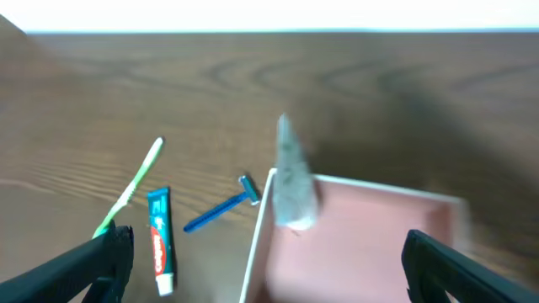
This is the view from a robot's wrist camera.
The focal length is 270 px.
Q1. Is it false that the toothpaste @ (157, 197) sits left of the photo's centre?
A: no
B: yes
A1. A: no

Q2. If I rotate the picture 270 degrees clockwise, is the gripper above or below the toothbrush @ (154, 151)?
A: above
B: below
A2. A: above

